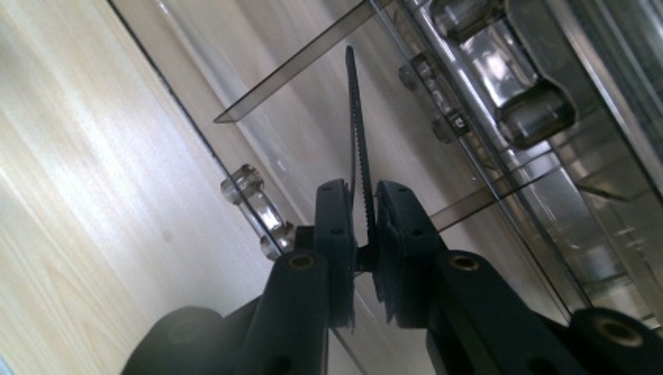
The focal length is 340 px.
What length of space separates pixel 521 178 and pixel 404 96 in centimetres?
6.3

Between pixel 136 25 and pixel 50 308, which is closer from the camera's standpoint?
pixel 136 25

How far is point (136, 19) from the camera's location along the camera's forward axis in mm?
164

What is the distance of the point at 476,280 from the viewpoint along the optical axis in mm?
65

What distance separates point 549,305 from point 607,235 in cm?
4.0

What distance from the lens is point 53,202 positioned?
18.9cm

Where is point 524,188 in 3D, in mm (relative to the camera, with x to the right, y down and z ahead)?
(85, 0, 148)

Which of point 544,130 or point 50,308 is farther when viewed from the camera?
point 50,308

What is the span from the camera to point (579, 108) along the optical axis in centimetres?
6.1

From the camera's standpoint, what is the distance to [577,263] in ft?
0.492

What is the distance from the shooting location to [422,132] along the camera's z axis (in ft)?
0.499

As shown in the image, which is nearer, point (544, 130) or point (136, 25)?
point (544, 130)

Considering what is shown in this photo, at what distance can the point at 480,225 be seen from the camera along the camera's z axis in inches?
6.11

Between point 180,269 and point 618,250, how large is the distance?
211 mm

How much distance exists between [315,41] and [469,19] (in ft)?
0.331

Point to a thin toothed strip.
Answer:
(355, 117)

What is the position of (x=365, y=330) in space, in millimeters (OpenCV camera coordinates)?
(18, 73, 174)

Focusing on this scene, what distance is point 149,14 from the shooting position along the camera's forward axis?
162 mm
